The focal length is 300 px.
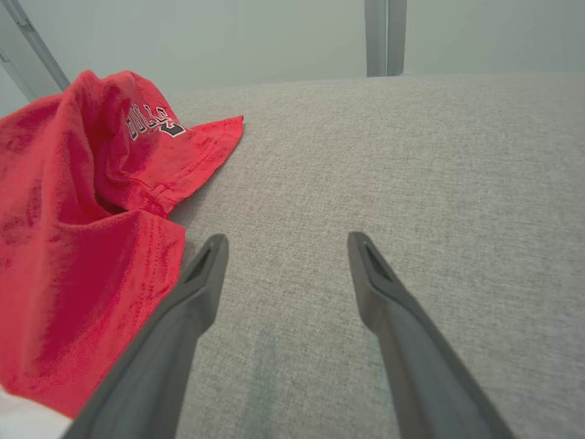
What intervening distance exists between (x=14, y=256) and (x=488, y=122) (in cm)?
32.6

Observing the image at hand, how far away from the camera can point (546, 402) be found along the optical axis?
0.342ft

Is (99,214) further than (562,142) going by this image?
No

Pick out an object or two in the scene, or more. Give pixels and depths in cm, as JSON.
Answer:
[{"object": "garment", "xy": [57, 244], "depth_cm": 13.5}]

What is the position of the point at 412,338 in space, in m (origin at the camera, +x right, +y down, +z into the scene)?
(0.027, 0.027, 0.070)

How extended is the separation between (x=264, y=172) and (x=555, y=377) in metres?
0.185

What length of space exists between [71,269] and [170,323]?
103 millimetres

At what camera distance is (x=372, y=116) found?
253 mm

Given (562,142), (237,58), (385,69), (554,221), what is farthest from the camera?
(237,58)

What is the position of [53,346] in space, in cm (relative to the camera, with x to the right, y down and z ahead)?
(-11.5, 6.1, 13.6)

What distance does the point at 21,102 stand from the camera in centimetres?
85.2

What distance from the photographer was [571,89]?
0.778 feet

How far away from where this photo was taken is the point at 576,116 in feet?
0.680

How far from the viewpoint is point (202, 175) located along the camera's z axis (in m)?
0.221

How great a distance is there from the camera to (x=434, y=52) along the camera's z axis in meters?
0.570

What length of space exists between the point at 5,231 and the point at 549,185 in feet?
1.032

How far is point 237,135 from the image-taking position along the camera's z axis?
0.264 metres

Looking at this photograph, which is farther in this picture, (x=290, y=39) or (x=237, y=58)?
(x=237, y=58)
